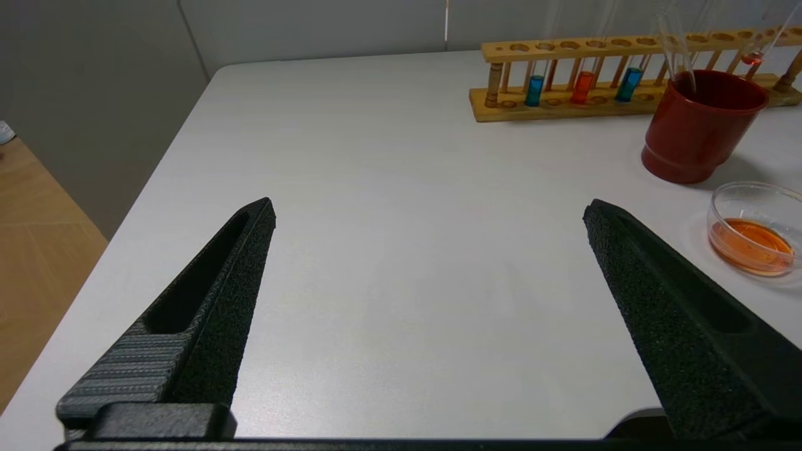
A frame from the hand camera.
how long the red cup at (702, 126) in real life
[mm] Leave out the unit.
97
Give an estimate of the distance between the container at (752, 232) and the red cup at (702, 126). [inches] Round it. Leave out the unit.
4
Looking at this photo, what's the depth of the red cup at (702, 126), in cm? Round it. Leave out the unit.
32
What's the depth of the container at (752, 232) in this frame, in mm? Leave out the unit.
302
